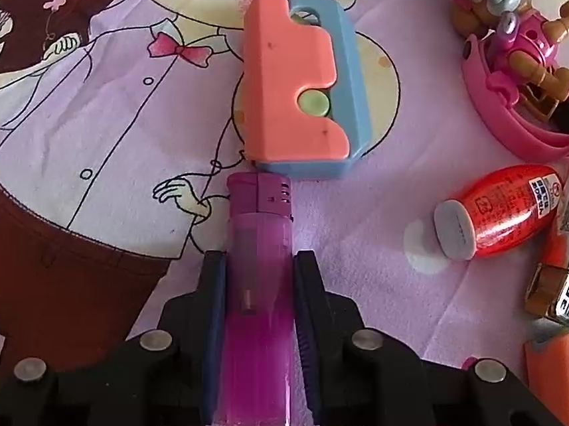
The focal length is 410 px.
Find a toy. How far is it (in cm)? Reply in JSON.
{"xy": [306, 94], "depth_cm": 13.0}
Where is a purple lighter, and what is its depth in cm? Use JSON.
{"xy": [257, 342], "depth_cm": 10.9}
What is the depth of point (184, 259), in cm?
12.3
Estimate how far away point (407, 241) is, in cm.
12.8
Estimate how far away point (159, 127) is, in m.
0.142
